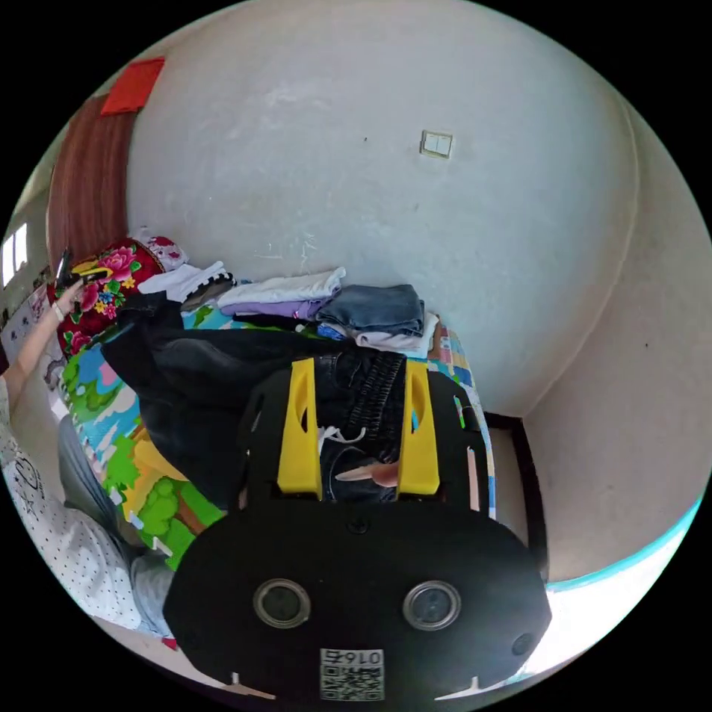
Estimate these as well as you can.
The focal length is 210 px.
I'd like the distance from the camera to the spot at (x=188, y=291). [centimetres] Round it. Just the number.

68

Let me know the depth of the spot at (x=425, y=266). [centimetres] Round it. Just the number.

79

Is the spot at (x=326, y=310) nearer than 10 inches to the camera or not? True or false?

false

